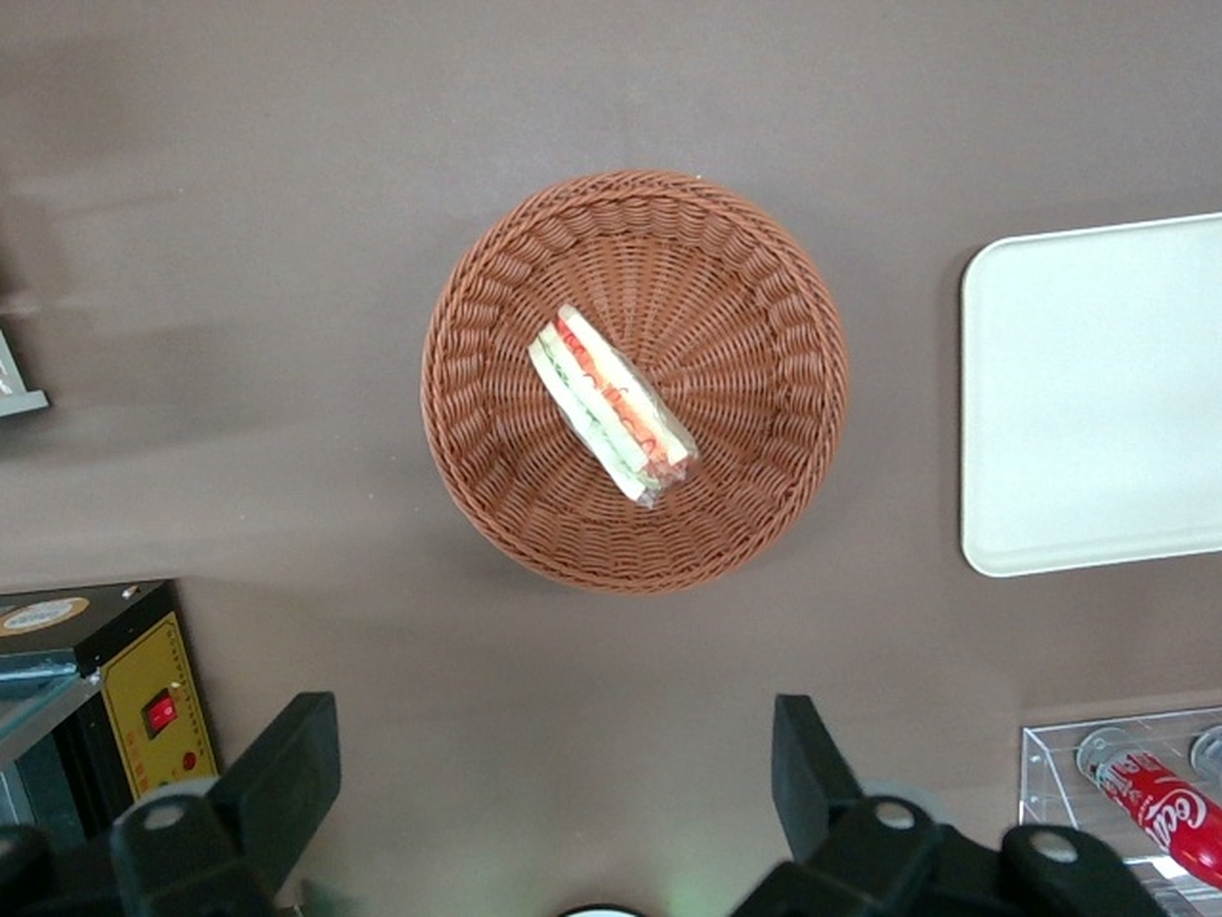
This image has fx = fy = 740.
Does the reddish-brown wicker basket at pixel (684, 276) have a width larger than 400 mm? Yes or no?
No.
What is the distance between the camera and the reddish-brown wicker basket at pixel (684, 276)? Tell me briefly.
533 mm.
